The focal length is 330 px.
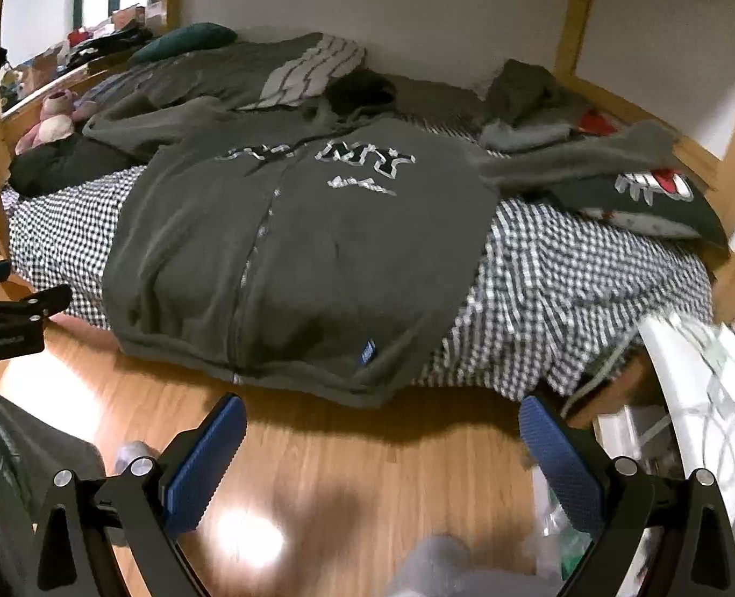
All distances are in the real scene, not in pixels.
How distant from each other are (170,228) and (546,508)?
969mm

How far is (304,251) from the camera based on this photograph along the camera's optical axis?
1.523 feet

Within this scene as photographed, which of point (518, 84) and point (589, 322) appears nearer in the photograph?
point (589, 322)

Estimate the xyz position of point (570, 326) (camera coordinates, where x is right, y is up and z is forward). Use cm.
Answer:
(29.7, -4.1, 42.2)

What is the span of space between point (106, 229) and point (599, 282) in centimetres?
86.8

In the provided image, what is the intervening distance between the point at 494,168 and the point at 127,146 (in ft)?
2.499

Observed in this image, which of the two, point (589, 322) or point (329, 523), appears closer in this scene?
point (589, 322)

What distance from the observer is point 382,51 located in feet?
3.937

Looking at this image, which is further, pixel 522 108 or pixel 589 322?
pixel 522 108

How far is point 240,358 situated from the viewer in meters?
0.486

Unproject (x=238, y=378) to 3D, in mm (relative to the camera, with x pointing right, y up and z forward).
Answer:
(-218, -132, 519)

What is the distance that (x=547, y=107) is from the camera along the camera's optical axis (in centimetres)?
73.2

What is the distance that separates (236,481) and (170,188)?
0.652 metres

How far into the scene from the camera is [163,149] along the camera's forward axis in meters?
0.547

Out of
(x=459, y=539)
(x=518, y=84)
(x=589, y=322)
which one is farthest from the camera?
(x=518, y=84)

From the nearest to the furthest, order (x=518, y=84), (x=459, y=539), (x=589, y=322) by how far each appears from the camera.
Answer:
(x=589, y=322), (x=459, y=539), (x=518, y=84)

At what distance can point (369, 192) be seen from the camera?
0.502 metres

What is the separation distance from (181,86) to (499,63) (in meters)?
1.299

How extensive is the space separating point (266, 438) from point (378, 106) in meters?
0.877

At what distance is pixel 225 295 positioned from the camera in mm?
455

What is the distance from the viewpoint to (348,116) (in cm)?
70.6

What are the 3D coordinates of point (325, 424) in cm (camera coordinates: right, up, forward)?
(-10.7, -31.3, 78.6)

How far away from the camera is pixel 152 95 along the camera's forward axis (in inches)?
26.26
